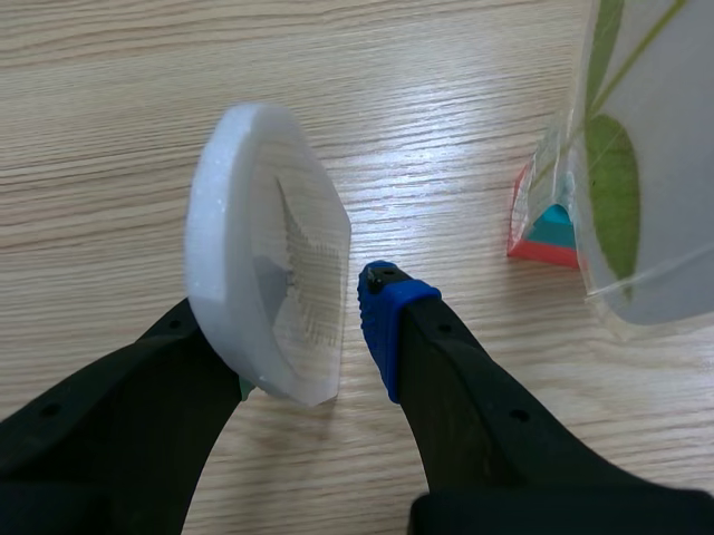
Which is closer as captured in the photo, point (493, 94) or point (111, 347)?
point (111, 347)

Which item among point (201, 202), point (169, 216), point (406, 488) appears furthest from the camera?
point (169, 216)

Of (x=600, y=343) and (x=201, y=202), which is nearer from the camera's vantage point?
(x=201, y=202)

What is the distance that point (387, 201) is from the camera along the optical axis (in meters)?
0.174

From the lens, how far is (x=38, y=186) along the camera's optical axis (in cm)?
18.0

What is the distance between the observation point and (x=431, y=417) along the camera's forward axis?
90mm

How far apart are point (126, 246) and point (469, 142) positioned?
0.145 meters

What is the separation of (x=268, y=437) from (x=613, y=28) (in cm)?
15.3

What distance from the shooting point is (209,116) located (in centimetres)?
18.6

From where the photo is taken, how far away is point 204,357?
0.089 metres

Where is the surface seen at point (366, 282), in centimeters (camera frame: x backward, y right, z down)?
(-12.0, 0.1, 0.5)

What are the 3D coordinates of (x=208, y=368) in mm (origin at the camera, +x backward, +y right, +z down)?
(-91, -33, 21)

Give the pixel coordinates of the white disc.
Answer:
[269,256]

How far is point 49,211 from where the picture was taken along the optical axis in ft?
0.580

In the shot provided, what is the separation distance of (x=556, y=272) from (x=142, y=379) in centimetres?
14.5

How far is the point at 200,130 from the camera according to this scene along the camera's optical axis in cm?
18.5

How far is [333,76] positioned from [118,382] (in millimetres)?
160

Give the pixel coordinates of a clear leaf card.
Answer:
[642, 167]

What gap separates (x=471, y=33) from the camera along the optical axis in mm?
194
